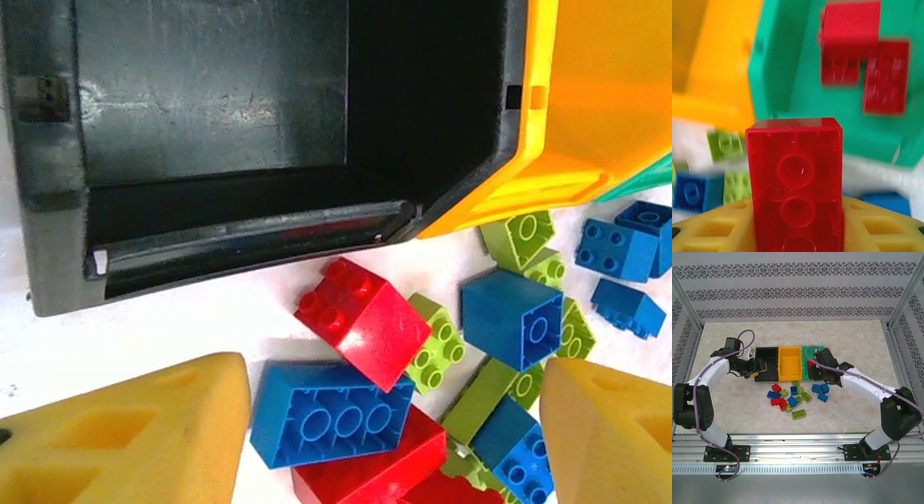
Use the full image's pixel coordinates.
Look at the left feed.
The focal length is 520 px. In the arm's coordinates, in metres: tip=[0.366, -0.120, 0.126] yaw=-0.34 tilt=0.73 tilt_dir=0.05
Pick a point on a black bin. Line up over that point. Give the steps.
Black bin: pixel (216, 29)
Going straight down, the gripper lands at: (236, 275)
Offset right in the picture ≈ 0.011 m (measured parallel to the ground, though from here the point appears left of the landing spot)
Offset up in the picture ≈ 0.071 m
Picture right, in the arm's axes = (cos(yaw), sin(yaw)) = (cos(-0.34), sin(-0.34)) = (0.943, -0.333)
Picture up, in the arm's axes = (-sin(yaw), cos(yaw)) = (0.333, 0.943)
Move = offset right × picture right + offset up × picture up = 0.011 × (0.943, -0.333) + 0.071 × (0.333, 0.943) = (0.034, 0.063) m
New position = tip + move = (0.366, -0.120) + (0.034, 0.063) = (0.400, -0.057) m
Distance to move = √(0.034² + 0.063²) = 0.072 m
Already lined up (within 0.02 m)? 0.072 ≥ 0.02, so no
